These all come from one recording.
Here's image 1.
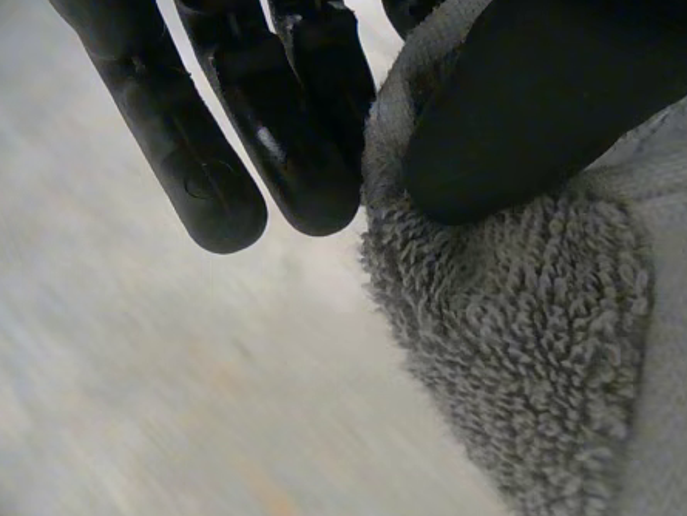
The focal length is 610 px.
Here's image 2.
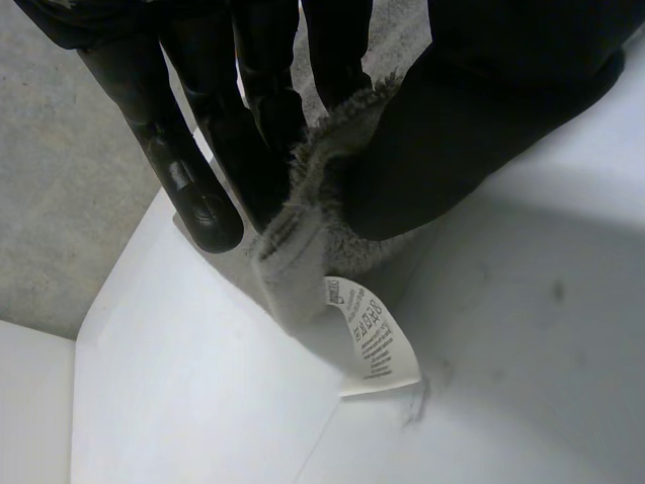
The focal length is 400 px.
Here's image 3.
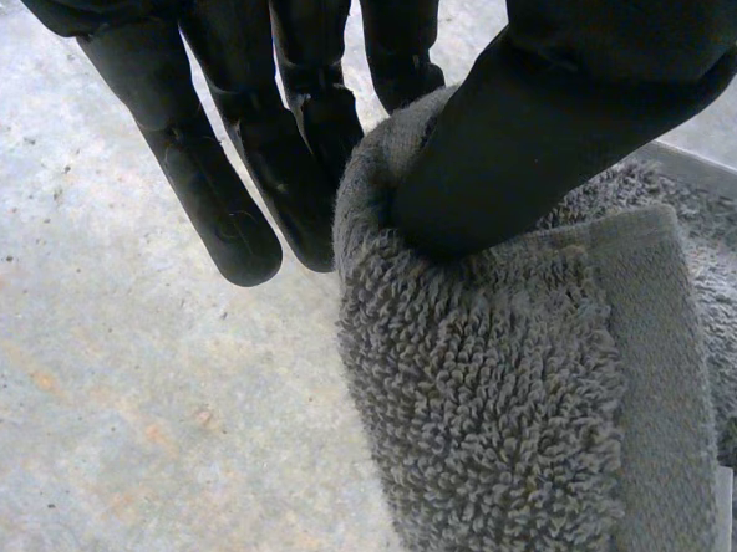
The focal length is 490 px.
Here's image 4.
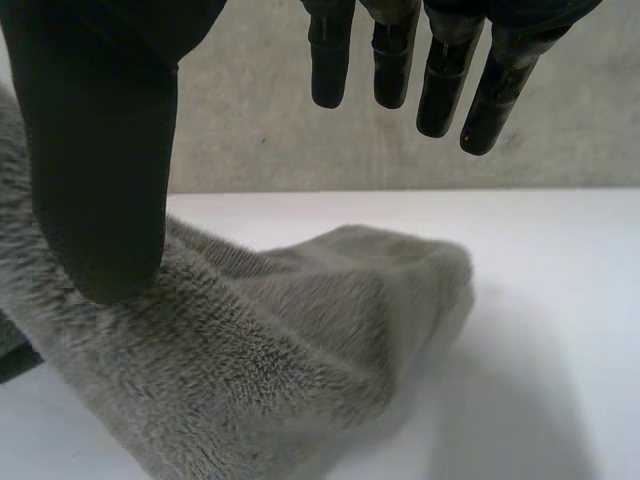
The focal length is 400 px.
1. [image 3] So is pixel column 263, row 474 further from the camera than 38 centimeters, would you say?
yes
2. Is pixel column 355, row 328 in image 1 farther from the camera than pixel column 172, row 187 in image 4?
no
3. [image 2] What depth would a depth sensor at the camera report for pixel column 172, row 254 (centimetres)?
45.4 centimeters
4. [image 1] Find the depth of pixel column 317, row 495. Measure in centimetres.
56.1 centimeters
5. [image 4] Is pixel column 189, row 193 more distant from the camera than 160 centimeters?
no
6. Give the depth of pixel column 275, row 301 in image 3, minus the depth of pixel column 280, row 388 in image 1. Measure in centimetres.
10.1 centimeters
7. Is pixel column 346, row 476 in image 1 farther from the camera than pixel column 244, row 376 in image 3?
no
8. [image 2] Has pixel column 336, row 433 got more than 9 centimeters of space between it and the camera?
yes
